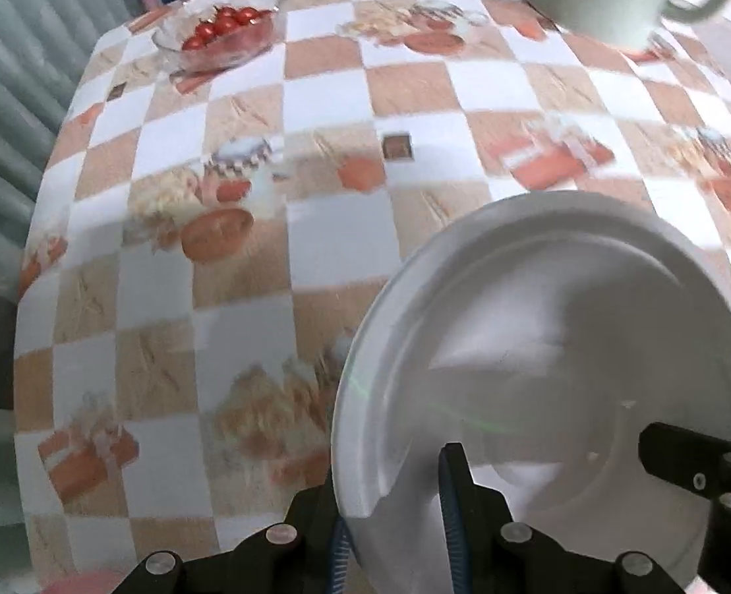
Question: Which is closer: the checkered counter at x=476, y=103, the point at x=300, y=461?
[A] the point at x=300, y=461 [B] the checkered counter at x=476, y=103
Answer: A

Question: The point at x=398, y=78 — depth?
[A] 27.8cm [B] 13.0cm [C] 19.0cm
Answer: A

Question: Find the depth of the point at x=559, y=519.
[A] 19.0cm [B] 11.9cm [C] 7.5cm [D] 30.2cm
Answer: B

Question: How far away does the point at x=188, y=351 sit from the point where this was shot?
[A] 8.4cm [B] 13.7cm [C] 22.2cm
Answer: C

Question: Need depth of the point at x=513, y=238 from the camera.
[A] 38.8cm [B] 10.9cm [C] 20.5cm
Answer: B

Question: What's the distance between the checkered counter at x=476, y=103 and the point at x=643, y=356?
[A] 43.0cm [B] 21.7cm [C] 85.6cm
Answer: B

